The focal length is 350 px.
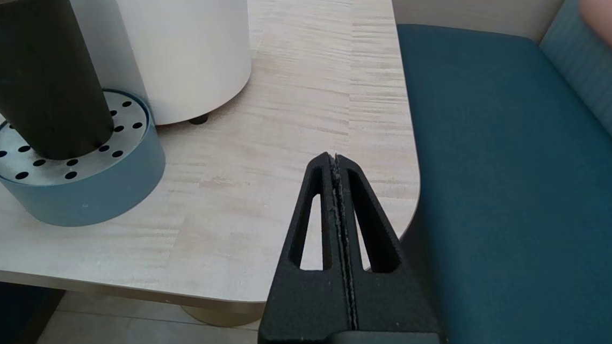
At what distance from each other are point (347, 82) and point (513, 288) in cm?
39.9

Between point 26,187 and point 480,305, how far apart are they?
55.1 centimetres

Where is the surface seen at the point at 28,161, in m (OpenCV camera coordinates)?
(-0.206, -0.008, 0.248)

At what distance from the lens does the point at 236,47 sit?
1.125 ft

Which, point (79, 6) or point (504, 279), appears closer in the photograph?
point (79, 6)

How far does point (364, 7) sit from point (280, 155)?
14.69 inches

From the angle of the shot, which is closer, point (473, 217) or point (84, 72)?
point (84, 72)

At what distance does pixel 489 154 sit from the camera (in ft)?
2.30

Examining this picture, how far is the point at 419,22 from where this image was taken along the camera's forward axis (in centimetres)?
117.7

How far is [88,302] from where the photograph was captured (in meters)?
1.00

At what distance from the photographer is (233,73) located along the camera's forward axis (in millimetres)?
352

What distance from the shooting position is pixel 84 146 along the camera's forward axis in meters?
0.25

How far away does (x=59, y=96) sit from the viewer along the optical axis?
22.1cm

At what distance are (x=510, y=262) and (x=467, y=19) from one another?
2.985 feet

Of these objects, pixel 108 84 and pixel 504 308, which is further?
pixel 504 308

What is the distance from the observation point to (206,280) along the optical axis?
0.788 ft

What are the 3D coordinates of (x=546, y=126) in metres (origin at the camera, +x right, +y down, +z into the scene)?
(0.535, -0.100, 0.767)

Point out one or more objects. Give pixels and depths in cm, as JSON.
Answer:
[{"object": "cup", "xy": [30, 78], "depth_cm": 20.3}, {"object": "tray", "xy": [88, 196], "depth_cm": 24.6}]
